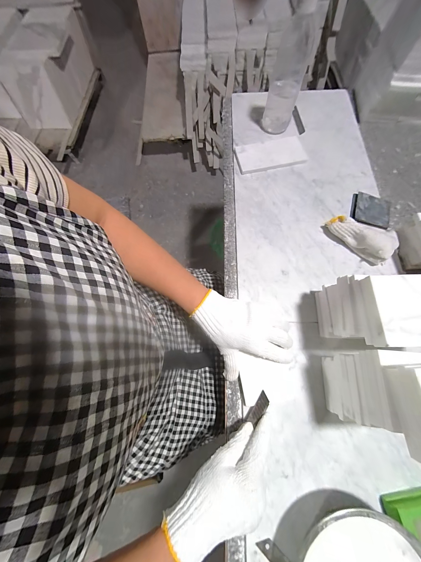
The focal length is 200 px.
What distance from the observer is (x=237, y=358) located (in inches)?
12.96

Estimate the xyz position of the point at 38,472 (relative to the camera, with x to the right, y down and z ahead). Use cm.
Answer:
(-8.4, 9.4, 10.0)

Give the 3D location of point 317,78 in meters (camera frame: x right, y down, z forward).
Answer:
(0.676, -1.279, 1.290)

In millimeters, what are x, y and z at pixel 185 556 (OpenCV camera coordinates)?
(-25, 277, 206)

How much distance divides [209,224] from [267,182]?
2.880 ft

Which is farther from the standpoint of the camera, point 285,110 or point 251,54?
point 251,54

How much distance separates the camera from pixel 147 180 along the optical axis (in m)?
1.48

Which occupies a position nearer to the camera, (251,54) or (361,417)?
(361,417)

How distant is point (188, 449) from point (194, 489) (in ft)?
0.47

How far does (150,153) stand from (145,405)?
1869 mm

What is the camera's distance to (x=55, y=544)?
0.10 metres

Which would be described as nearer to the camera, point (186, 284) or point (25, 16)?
point (186, 284)

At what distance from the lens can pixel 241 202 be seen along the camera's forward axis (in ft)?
1.46

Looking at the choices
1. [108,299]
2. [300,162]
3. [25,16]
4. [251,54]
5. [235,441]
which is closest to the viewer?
[108,299]

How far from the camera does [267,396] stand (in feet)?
1.02

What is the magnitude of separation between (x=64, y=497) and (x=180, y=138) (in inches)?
67.84

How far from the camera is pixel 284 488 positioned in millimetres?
284

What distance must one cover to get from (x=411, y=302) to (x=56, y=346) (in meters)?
0.32

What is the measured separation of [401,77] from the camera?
0.45m

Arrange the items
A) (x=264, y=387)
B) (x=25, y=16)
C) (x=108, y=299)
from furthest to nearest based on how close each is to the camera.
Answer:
(x=25, y=16), (x=264, y=387), (x=108, y=299)

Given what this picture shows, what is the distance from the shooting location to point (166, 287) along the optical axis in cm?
30.8

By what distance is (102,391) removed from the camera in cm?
13.0

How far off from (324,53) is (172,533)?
194.0 centimetres
